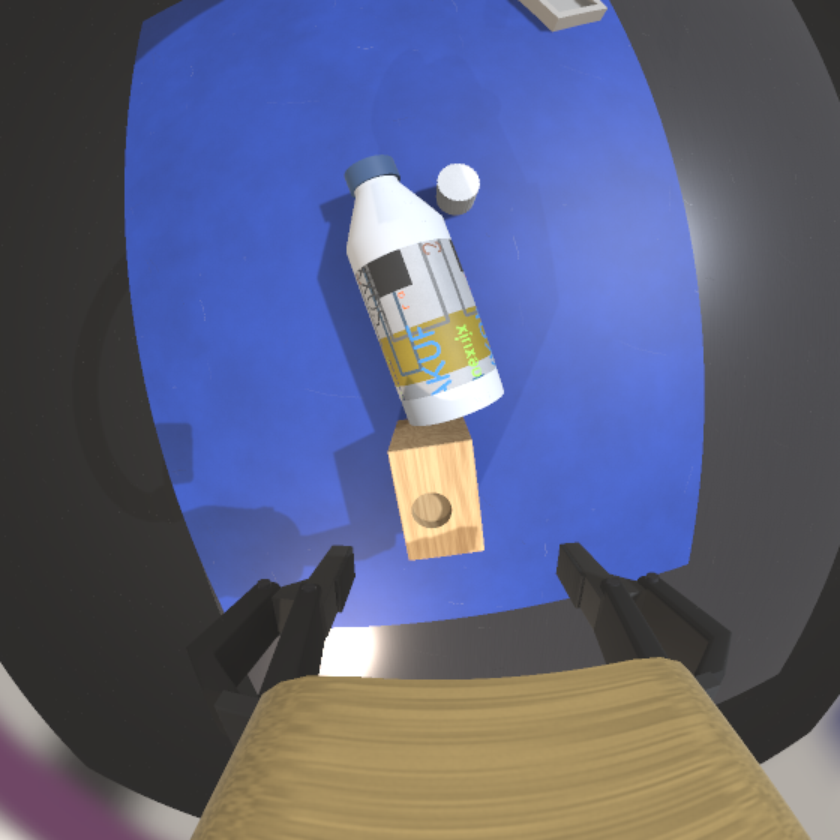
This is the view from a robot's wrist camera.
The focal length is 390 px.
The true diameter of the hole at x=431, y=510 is 21 mm.
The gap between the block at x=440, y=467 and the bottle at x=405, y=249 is 5 mm.
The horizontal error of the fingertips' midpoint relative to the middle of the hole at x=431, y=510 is 10 mm.
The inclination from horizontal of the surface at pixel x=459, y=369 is 15 degrees.
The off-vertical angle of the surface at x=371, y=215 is 56 degrees.
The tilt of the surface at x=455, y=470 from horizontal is 0 degrees.
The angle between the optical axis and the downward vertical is 13 degrees.
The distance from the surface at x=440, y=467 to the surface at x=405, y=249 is 108 mm.
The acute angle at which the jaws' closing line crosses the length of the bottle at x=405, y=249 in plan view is 71 degrees.
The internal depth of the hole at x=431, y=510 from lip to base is 8 mm.
